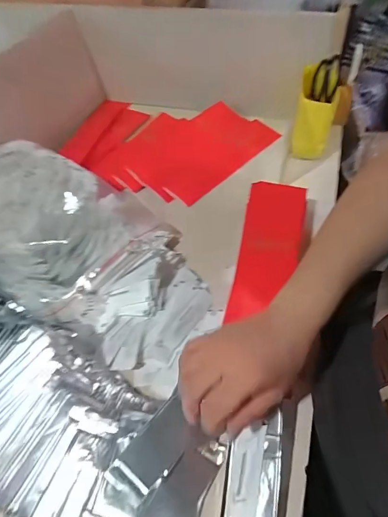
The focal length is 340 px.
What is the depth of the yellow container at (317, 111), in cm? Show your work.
Opposite edges: (326, 59), (306, 159)
Real size ≈ 20.0 cm
Apparent size = √((326 − 306)² + (159 − 59)²) = 102 px
Depth = focal length × real size / apparent size = 340 × 20.0 / 102 = 66.7 cm
